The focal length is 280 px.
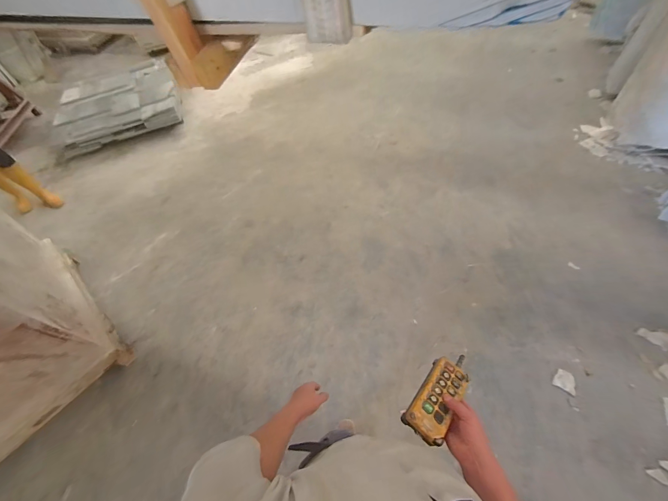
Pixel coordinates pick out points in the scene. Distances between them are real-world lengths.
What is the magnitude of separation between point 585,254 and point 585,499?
112.6cm

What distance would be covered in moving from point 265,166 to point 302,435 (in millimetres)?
1835

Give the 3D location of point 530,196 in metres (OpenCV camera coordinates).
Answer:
(1.438, -0.394, 2.073)

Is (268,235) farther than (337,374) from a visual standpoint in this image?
Yes

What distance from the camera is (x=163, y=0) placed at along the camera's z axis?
516 mm

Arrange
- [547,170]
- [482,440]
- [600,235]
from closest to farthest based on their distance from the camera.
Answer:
[482,440]
[600,235]
[547,170]

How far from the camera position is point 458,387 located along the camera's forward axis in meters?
0.58

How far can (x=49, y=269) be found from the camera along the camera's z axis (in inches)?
57.27

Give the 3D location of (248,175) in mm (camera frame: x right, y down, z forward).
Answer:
(-667, -586, 2220)

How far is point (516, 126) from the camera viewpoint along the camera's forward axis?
216.2 centimetres

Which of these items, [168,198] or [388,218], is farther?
[168,198]

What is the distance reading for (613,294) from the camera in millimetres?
1476

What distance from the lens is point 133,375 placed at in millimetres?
1486

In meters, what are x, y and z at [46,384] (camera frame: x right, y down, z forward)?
(-1.261, 0.589, 1.241)

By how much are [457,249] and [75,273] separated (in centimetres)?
229.7

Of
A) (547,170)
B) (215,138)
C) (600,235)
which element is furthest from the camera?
(215,138)

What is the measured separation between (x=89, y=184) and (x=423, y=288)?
8.507 ft

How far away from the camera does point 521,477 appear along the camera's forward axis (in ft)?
3.67

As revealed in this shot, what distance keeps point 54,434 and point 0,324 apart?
32.07 inches

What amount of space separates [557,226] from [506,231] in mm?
485

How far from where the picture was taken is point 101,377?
4.753 ft

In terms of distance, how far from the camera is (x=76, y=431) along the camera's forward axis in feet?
4.57

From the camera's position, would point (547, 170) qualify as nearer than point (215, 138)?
Yes
